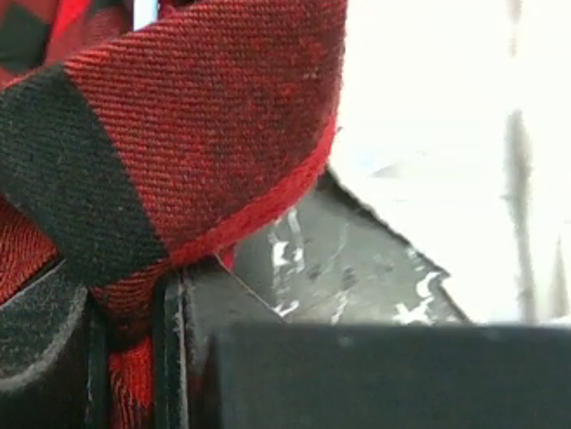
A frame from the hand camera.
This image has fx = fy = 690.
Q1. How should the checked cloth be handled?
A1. Grip a fold gently and lift slowly.

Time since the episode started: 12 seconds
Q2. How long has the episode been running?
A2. 12 seconds

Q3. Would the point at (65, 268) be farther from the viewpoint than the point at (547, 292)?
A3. no

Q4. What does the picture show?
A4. A close-up of red and black checked fabric by the dark gripper, with a shiny dark surface and a bright white area behind it.

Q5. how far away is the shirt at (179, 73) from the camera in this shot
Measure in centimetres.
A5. approx. 9.2 cm

